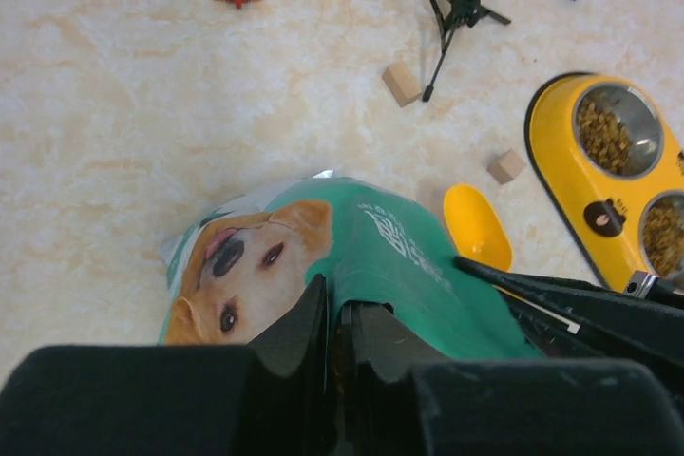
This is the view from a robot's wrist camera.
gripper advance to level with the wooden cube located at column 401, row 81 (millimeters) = 401
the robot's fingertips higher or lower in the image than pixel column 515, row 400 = higher
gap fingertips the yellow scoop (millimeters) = 375
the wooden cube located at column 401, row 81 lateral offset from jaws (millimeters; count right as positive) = 79
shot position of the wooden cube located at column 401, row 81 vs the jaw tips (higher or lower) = higher
